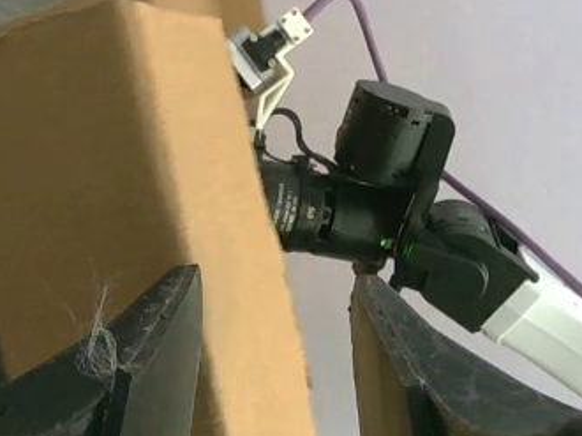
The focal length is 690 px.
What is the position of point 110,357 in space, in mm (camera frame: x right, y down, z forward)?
(-24, 19, 94)

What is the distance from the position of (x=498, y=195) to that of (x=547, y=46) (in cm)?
19.7

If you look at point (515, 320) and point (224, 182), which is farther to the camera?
point (515, 320)

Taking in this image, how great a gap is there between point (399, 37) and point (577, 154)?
0.890 feet

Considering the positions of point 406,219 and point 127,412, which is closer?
point 127,412

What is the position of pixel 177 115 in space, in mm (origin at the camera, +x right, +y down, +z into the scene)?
(-33, -30, 200)

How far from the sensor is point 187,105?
0.686 ft

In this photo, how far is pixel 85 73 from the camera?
0.188 m

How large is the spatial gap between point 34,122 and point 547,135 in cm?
78.3

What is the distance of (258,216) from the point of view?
25.2cm

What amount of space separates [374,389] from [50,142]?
129mm

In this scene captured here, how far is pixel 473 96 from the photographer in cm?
88.9

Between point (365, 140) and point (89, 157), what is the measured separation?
26.3 centimetres

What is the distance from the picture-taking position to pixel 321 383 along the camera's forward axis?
0.927 meters

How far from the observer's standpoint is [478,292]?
441 mm

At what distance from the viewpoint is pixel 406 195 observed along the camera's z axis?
453mm

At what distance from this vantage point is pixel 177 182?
0.634 feet

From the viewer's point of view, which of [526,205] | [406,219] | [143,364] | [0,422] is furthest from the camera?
[526,205]

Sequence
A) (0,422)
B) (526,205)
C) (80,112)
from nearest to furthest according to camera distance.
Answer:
(0,422) < (80,112) < (526,205)

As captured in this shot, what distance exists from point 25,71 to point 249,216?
8.9cm

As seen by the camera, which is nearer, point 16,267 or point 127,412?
point 127,412

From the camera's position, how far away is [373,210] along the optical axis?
450mm

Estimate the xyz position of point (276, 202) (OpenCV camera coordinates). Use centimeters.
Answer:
(-0.9, -1.0, 43.1)
